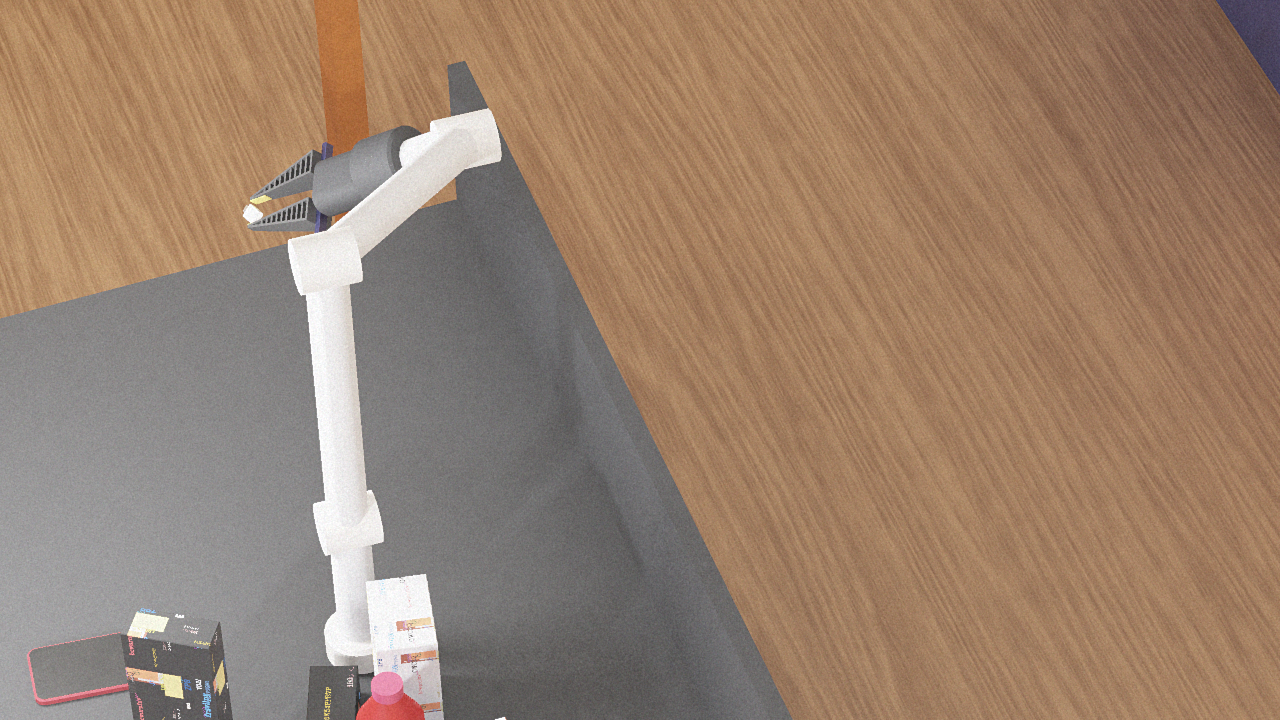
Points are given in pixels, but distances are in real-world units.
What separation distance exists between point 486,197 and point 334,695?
0.655 metres

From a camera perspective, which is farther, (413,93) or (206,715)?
(413,93)

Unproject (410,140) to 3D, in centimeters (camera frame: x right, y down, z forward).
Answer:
(-22.3, -21.3, 467.4)

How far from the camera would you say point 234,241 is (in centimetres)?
605.6

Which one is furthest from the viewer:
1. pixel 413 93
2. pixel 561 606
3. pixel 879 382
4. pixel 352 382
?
pixel 413 93

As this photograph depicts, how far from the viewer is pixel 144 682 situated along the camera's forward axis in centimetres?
459.9

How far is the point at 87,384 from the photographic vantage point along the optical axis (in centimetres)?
504.6

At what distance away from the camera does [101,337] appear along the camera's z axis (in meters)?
5.094

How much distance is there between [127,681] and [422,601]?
33.3 centimetres

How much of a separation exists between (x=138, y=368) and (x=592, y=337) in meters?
0.538

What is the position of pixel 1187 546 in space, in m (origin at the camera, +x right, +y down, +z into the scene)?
(0.643, 0.219, 5.658)

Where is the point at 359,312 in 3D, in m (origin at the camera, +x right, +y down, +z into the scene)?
(-0.297, -0.050, 5.111)

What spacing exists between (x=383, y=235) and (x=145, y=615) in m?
0.445

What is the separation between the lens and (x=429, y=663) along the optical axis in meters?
4.602

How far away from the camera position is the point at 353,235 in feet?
14.299

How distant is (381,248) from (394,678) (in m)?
0.777

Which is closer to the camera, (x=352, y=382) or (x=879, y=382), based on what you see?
(x=352, y=382)

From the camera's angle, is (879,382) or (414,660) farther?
(879,382)

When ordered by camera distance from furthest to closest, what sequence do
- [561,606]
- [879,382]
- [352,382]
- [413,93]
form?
[413,93]
[879,382]
[561,606]
[352,382]

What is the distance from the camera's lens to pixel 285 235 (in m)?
6.061

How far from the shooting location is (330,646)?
4743mm

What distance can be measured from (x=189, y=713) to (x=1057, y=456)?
149.4 cm

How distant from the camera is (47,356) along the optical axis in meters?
5.076
